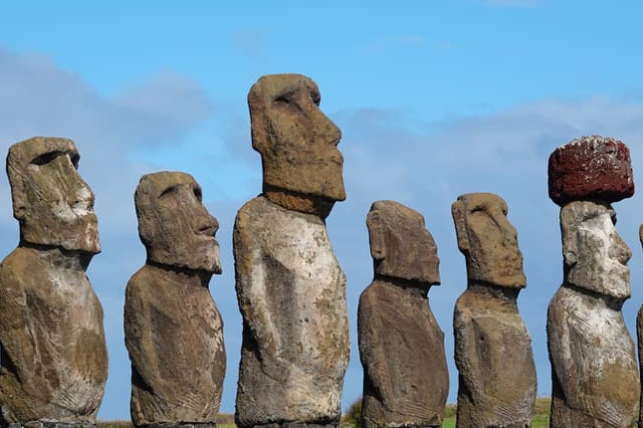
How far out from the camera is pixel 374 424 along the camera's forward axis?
770 inches

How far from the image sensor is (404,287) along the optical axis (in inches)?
790

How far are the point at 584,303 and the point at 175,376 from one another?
259 inches

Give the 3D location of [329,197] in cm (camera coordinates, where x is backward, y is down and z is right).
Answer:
(-1874, -18, 9)

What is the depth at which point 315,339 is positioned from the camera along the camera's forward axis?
1832 centimetres

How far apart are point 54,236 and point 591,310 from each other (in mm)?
7947

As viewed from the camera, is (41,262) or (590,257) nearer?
(41,262)

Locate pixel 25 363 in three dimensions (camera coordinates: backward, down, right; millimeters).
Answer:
(-16938, 1459, -2883)

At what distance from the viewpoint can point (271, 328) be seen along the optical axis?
1830 cm

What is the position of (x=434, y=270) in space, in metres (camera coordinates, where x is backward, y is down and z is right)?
(-20.25, 0.65, 1.31)

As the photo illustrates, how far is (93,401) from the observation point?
17303 millimetres

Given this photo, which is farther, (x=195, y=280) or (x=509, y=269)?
(x=509, y=269)

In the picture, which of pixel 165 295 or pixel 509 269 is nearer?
pixel 165 295

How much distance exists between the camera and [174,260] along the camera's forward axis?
712 inches

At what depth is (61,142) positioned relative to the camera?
17.6 meters

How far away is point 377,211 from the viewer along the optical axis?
2017 centimetres

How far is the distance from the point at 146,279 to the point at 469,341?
4.81 m

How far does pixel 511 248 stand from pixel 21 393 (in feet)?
23.5

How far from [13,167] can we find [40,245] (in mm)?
826

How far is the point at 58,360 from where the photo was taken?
17020 mm

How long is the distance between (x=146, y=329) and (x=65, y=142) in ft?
6.84
